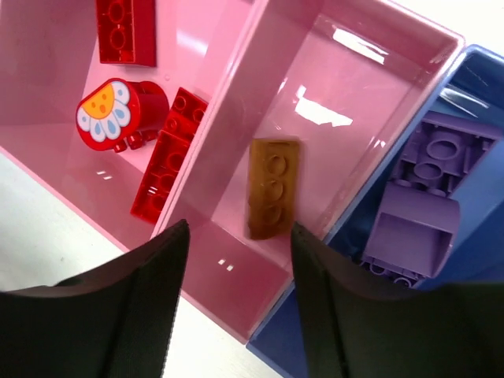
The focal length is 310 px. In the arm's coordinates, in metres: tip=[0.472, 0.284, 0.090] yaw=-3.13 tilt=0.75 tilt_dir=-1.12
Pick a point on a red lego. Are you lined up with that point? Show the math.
Red lego: pixel (127, 21)
Where the gripper would land if lowered vertically: (272, 203)
Gap right in the picture: about -0.105 m
Gap up in the picture: about 0.116 m
Picture right, in the arm's axes = (cos(yaw), sin(yaw)) = (cos(-3.13), sin(-3.13)) = (-1.000, -0.012)
Picture up, in the arm's axes = (-sin(yaw), cos(yaw)) = (0.012, -1.000)
Move = gap right * picture right + gap up * picture up = -0.105 * (-1.000, -0.012) + 0.116 * (0.012, -1.000) = (0.106, -0.115) m
New position = tip + move = (0.472, 0.284) + (0.106, -0.115) = (0.578, 0.169) m
Length of the move = sqrt(0.106^2 + (-0.115)^2) = 0.156 m
Lined up (within 0.02 m)? 0.156 >= 0.02, so no
